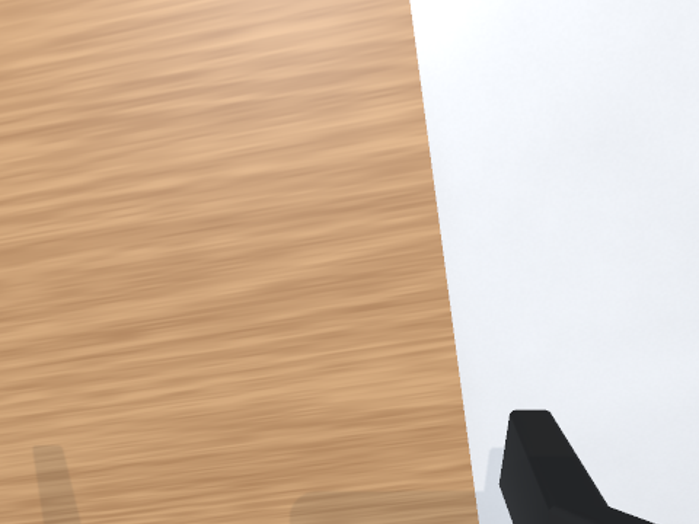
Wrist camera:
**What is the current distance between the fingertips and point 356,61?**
Approx. 8.0 cm.

